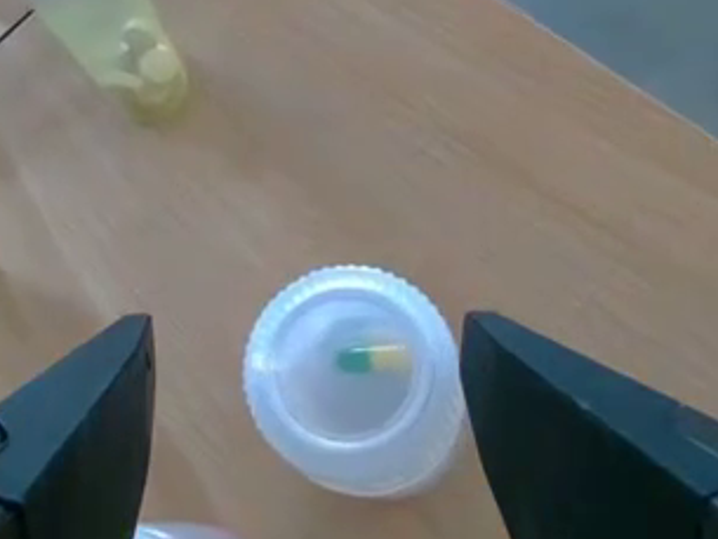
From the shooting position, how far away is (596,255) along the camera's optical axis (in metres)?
0.178

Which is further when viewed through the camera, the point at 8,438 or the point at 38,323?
the point at 38,323

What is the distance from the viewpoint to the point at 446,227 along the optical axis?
183mm

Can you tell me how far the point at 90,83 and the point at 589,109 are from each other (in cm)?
13.1

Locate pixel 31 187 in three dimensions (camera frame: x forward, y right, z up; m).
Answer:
(0.197, -0.089, 0.022)

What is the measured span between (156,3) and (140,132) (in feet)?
0.138

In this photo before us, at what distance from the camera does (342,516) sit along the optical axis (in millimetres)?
166

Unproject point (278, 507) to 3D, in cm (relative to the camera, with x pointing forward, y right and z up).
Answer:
(16.8, -1.8, -5.1)

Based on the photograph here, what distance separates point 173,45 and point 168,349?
8.6 centimetres

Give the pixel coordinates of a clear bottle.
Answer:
(356, 384)

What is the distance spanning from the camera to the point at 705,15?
1.316 metres

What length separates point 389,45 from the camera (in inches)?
7.81

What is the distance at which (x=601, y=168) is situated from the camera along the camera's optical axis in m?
0.184

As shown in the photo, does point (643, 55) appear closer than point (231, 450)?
No

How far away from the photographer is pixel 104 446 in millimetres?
76

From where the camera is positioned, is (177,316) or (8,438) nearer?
(8,438)

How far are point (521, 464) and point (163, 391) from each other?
106 mm

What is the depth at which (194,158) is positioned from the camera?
19.5 centimetres
